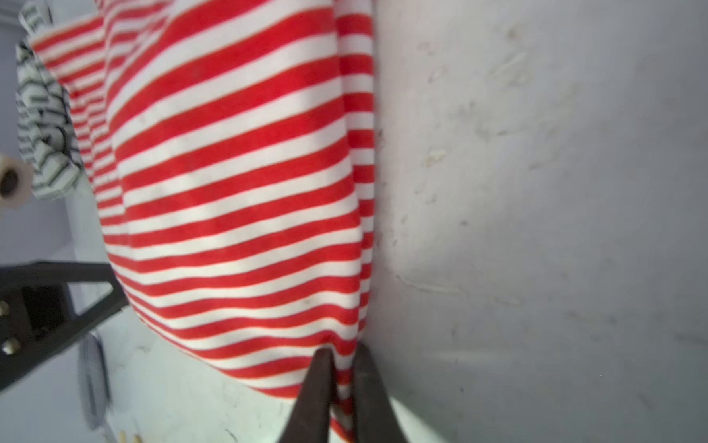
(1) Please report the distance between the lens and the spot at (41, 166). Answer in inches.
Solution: 12.5 inches
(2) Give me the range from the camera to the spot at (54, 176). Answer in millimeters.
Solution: 323 millimeters
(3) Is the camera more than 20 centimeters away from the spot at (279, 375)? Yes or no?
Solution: no
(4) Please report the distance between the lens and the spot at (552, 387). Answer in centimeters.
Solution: 6.7 centimeters
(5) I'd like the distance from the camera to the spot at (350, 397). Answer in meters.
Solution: 0.087 meters
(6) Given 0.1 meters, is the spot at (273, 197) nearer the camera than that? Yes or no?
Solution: yes
